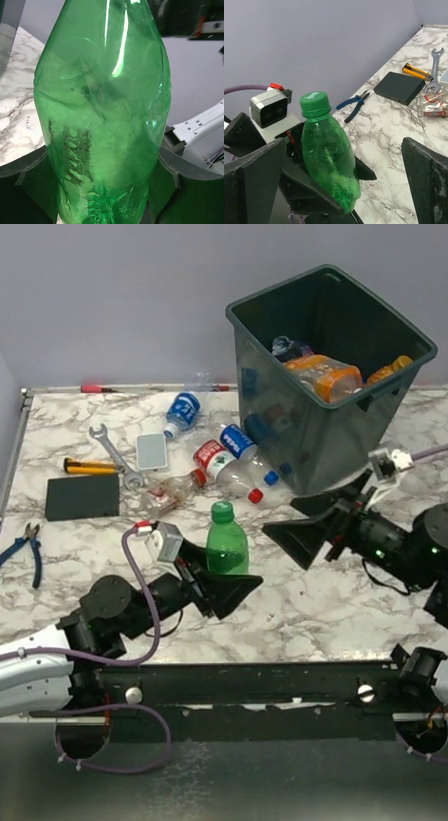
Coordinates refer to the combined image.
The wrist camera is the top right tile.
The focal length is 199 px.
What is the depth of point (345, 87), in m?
0.853
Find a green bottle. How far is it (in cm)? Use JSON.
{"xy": [329, 156], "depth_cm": 20.9}
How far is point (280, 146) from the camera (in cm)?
14.0
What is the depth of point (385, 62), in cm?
90.6
